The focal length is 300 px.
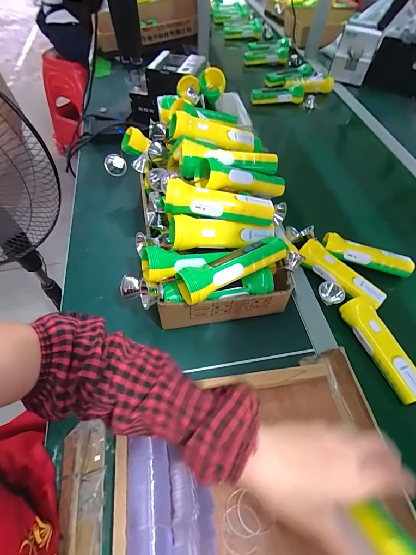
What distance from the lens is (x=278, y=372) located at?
43.3 centimetres

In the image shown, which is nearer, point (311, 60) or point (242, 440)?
point (242, 440)

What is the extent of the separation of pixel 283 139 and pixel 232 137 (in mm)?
706

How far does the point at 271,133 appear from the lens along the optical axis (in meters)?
1.143

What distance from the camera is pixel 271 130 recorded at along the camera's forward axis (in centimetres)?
113.1

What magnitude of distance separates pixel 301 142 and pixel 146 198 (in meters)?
0.845

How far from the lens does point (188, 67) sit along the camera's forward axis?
76.7 cm

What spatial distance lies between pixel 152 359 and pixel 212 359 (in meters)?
0.183

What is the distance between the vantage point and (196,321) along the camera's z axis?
482mm

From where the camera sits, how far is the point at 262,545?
0.339 m

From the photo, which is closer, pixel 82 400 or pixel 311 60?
pixel 82 400

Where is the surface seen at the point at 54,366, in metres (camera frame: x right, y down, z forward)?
(-0.138, 0.080, 0.272)

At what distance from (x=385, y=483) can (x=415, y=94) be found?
1278 millimetres

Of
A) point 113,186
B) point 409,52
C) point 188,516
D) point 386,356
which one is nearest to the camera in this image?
point 188,516

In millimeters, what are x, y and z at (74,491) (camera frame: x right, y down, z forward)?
(-147, 237, 336)

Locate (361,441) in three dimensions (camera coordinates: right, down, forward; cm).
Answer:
(13.7, 14.7, 27.1)

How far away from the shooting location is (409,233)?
1217 millimetres

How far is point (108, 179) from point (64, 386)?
566mm

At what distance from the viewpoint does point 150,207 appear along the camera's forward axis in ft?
1.897

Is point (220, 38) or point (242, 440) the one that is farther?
point (220, 38)

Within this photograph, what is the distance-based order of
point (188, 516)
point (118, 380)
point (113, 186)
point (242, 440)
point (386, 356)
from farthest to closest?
1. point (113, 186)
2. point (386, 356)
3. point (188, 516)
4. point (118, 380)
5. point (242, 440)

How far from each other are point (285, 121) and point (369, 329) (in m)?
0.890

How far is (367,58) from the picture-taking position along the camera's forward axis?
1011 mm
